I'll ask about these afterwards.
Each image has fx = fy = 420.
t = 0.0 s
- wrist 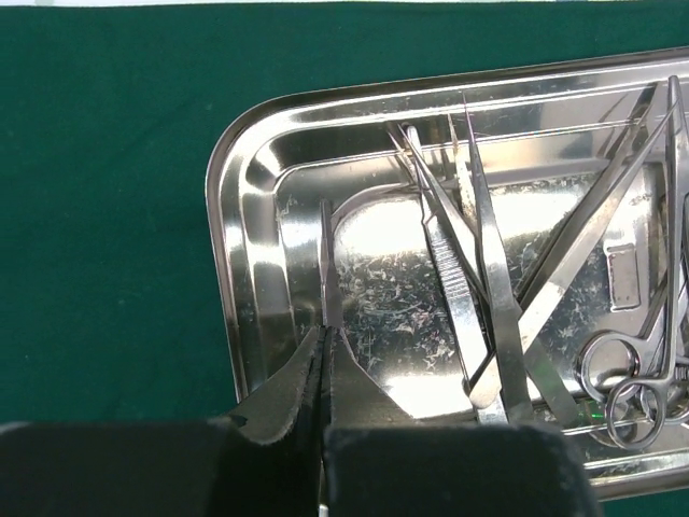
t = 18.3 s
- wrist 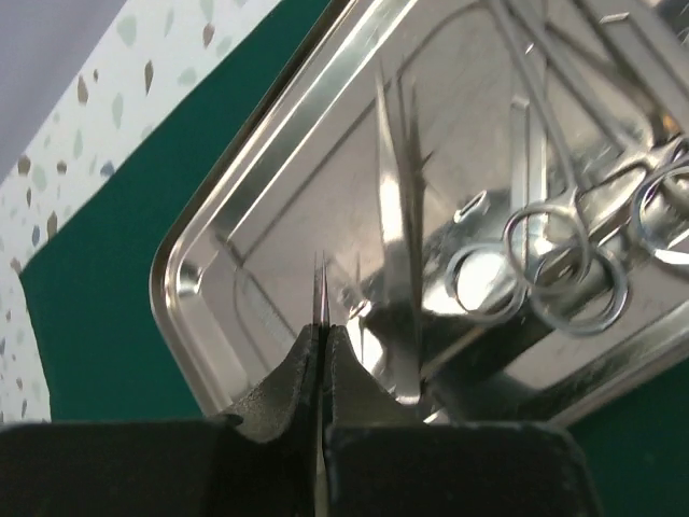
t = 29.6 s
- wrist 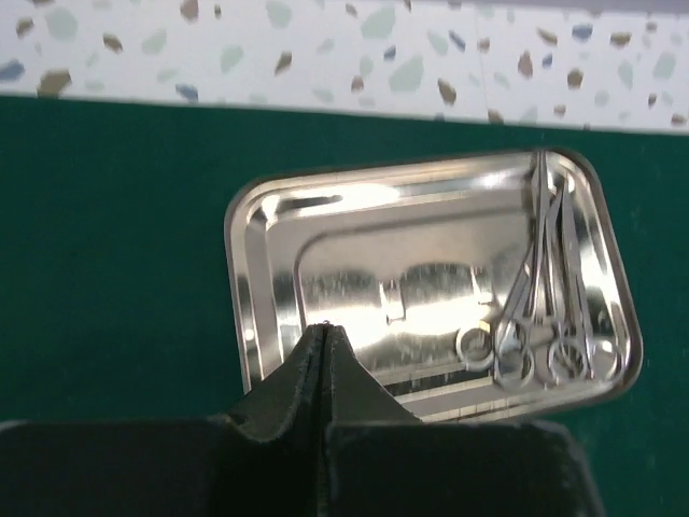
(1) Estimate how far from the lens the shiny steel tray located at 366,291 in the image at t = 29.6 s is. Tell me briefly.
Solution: About 10 in from the camera.
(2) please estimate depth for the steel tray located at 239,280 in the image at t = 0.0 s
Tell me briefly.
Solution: 6 in, roughly.
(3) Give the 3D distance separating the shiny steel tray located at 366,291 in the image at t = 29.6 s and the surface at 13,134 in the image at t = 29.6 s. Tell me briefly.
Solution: Just about 9 in.
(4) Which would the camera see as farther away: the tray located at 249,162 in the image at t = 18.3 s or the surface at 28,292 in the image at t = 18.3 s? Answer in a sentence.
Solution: The surface at 28,292 in the image at t = 18.3 s sits farther back.
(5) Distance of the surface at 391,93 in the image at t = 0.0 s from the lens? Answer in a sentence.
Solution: It's about 6 in away.
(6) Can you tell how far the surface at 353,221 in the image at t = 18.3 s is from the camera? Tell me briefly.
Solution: Maybe 7 in.
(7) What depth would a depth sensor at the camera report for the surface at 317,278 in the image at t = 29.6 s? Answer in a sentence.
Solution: The depth is 10 in.
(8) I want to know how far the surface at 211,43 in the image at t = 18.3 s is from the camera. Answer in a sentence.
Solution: That's 9 in.
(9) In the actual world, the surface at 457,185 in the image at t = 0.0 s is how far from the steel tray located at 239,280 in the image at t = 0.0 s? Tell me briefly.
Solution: 3 in or so.
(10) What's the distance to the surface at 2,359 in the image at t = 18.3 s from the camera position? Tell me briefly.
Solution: 14 in, roughly.
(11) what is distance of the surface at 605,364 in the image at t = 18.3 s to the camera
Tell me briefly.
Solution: Looks like 5 in.
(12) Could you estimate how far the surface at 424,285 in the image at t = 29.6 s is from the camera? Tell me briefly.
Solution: Around 10 in.
